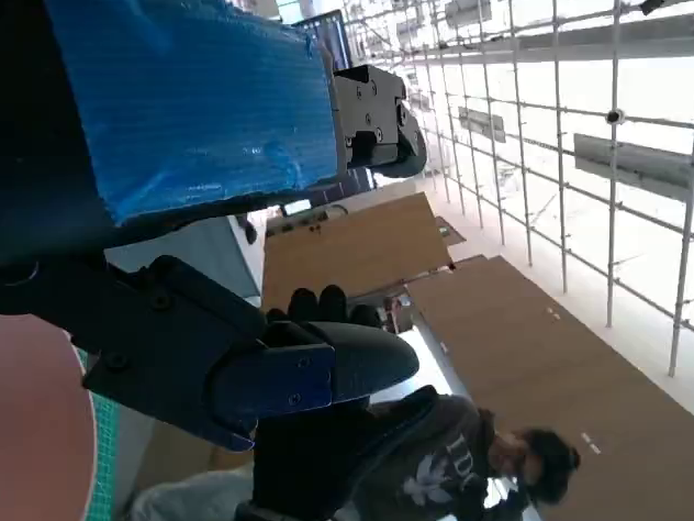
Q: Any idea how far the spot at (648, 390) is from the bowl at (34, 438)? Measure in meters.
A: 2.44 m
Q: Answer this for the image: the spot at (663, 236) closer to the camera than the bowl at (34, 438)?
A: No
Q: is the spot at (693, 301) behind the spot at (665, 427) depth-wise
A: Yes
